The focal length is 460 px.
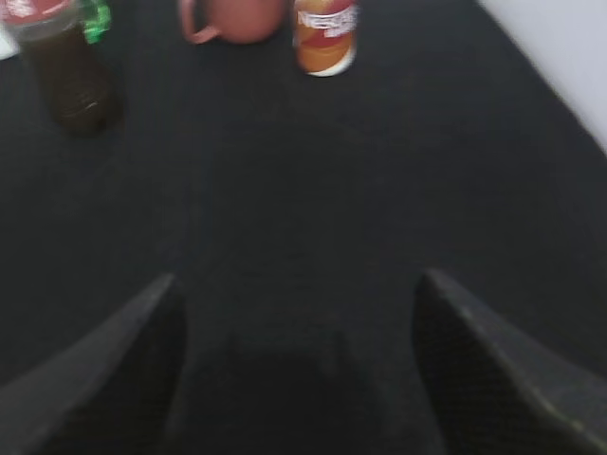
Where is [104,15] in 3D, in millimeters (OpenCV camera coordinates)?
(-201, -195, 470)

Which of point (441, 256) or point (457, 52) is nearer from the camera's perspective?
point (441, 256)

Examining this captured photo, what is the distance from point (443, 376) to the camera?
97mm

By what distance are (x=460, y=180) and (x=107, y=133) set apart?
0.276 m

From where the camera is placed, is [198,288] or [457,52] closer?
[198,288]

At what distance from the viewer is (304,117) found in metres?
0.376

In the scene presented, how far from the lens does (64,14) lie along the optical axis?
31.6 centimetres

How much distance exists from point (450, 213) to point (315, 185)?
96mm

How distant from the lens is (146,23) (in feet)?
1.521

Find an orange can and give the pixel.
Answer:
(324, 36)

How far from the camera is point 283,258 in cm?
30.3

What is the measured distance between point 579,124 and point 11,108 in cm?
46.0

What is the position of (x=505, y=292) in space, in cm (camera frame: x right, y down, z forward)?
(12.0, 4.9, 28.2)

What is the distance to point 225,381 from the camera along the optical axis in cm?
26.0

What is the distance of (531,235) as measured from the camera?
0.303 metres

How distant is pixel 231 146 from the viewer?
362 millimetres

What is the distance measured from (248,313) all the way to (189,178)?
0.118 meters
